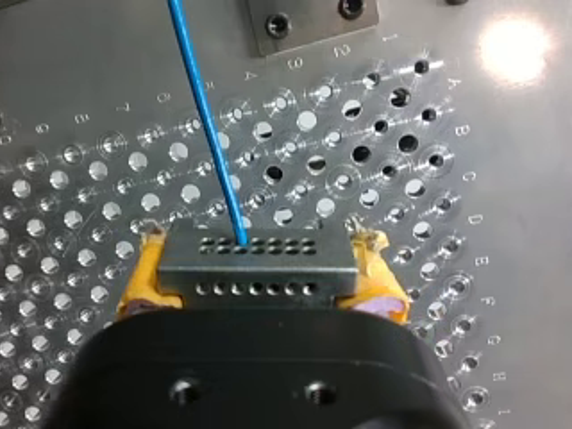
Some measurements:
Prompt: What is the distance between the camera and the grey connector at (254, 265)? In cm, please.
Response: 11.3cm

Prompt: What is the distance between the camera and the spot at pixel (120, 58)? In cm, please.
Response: 25.8cm

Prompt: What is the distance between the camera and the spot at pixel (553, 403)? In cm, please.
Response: 28.4cm

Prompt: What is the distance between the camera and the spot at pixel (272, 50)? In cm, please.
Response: 25.2cm

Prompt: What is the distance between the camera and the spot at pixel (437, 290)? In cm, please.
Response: 27.4cm

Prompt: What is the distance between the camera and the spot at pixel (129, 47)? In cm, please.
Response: 25.6cm

